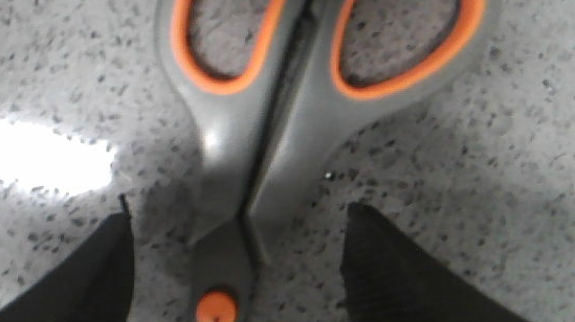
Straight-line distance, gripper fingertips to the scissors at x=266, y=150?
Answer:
Something like 24 mm.
